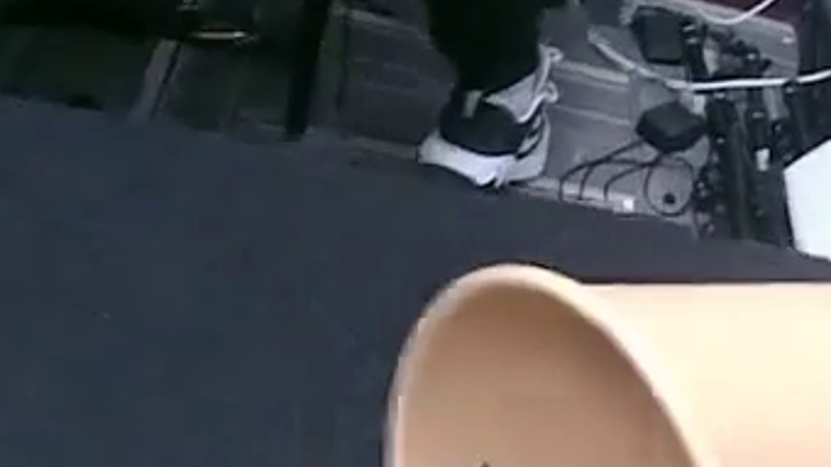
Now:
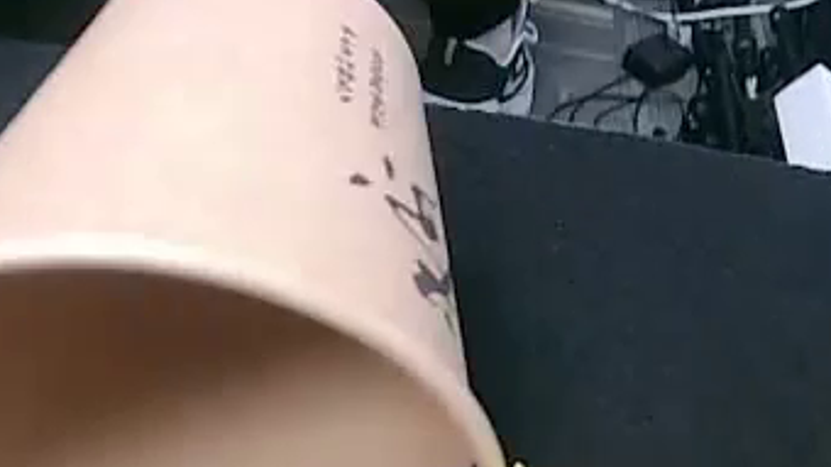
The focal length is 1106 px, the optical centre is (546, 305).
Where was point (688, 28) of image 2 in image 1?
[701, 97]
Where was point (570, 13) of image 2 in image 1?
[588, 76]
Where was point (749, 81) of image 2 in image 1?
[760, 153]
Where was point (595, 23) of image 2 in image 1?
[611, 87]
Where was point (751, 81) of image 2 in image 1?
[762, 153]
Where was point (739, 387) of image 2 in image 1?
out of view
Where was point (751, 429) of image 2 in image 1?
out of view
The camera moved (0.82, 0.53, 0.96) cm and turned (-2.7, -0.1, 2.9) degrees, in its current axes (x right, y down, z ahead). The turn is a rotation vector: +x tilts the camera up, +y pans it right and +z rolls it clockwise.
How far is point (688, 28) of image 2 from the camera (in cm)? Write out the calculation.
Same point in image 1: (701, 97)
Lens distortion: small
Corrected for the turn = (701, 97) rotated by (2.7, 0.1, -2.9) degrees = (692, 35)
Shift in y = 35 - 28 = 7 px, too small to triangulate
Estimated depth ~ 163.9 cm
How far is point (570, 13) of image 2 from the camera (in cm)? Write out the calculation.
Same point in image 1: (588, 76)
Lens distortion: small
Corrected for the turn = (588, 76) rotated by (2.7, 0.1, -2.9) degrees = (577, 19)
Shift in x = 577 - 570 = 7 px, too small to triangulate
Estimated depth ~ 162.2 cm
